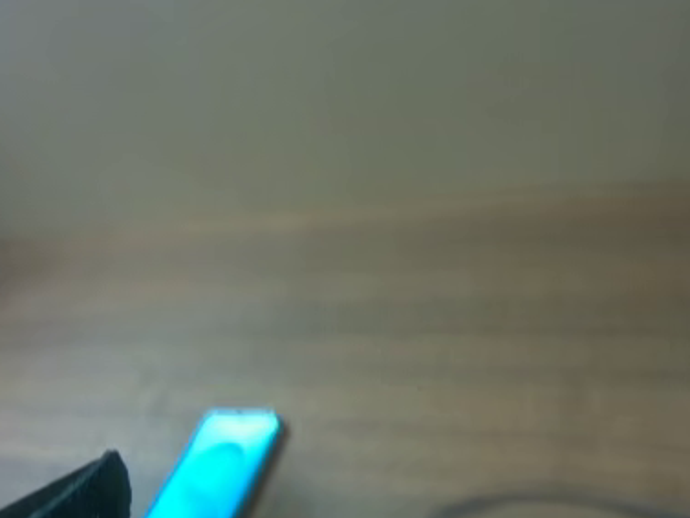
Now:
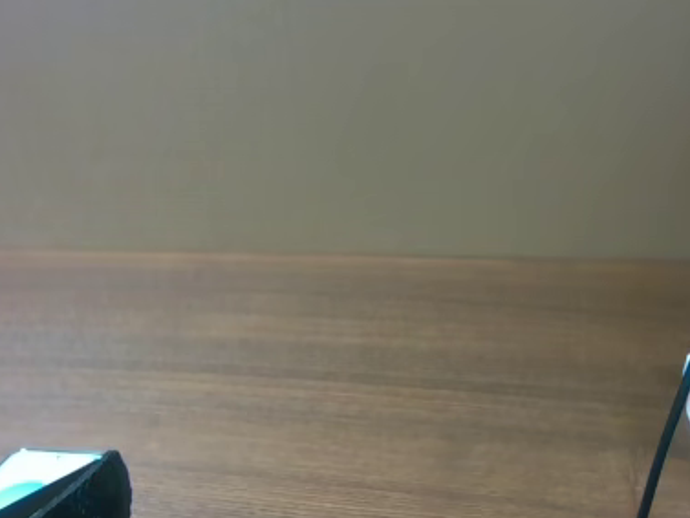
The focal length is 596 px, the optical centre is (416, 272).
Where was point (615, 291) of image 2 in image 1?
out of view
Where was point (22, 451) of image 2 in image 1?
[214, 414]
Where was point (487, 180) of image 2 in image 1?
[584, 109]
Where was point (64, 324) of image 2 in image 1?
[215, 294]
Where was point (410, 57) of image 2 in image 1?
out of view
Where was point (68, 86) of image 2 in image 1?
[176, 72]
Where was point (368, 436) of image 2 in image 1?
[494, 386]
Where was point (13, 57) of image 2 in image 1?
[125, 52]
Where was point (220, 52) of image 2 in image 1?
[307, 19]
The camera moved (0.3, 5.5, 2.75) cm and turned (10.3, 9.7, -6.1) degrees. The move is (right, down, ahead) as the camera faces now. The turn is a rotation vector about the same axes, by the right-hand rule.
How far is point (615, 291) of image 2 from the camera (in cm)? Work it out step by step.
In image 1: out of view, so can't triangulate
Depth by eye ≈ 55.7 cm
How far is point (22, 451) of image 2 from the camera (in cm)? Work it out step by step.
In image 1: (214, 414)
Lens distortion: small
With the camera's turn undone = (214, 414) rotated by (-10.3, -9.7, 6.1) degrees = (53, 519)
Disparity in y = 519 - 451 = 68 px
Pixels from centre = 519 - 272 = 247 px
Depth = (focal length × move down - pixels from centre × move ahead) / disparity = (596 × 5.5 - 247 × 2.75) / 68 = (3278 - 679.25) / 68 = 2598.75 / 68 = 38.2 cm
